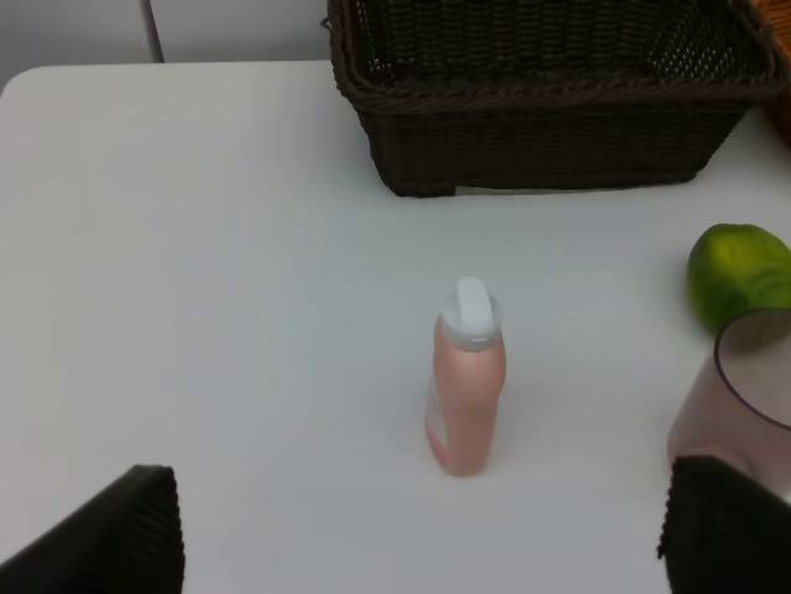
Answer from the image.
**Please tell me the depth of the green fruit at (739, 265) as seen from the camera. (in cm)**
43.6cm

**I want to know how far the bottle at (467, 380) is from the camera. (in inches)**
13.4in

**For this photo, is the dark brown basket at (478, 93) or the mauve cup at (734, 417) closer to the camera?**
the mauve cup

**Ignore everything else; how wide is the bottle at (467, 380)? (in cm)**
3.4cm

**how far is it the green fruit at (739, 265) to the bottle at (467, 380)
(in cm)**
19.9cm

